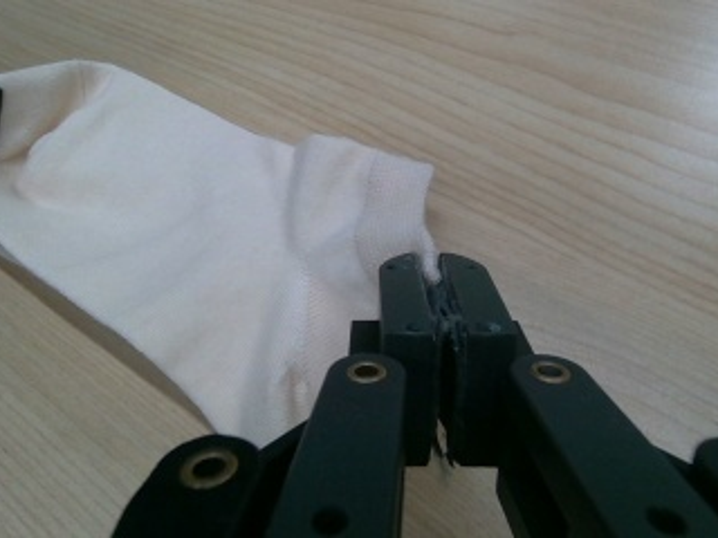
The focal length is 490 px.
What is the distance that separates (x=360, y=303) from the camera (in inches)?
4.57

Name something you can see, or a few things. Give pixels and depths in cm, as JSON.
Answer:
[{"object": "sock", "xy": [173, 270], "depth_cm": 14.6}]

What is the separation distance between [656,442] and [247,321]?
10.5cm

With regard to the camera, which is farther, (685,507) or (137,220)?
(137,220)

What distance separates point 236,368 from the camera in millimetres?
120

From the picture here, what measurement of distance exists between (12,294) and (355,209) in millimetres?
119

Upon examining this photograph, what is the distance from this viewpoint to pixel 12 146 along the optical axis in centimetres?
18.1

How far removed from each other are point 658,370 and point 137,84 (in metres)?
0.199

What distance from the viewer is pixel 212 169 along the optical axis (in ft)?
0.556

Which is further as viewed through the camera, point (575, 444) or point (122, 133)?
point (122, 133)

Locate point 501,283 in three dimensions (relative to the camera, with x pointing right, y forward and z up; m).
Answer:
(0.042, 0.140, -0.004)

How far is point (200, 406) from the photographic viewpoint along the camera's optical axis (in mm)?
117

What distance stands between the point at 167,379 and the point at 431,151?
4.30 inches

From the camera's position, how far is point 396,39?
199 mm

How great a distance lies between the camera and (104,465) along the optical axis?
133 millimetres

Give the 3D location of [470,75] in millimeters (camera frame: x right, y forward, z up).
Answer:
(42, 183, 74)

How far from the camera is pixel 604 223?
14.4cm

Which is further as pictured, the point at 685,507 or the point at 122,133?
the point at 122,133
